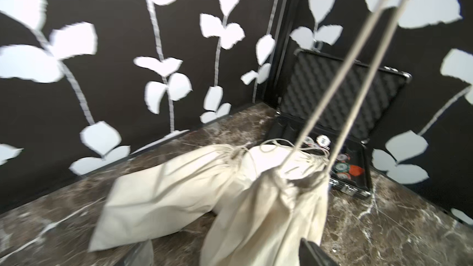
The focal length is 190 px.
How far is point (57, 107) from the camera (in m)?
0.386
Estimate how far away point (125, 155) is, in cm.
55.4
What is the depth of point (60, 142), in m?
0.423
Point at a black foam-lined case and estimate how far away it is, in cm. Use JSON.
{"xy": [316, 66], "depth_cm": 57.6}
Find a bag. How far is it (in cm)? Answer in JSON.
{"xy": [158, 198], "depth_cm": 33.6}
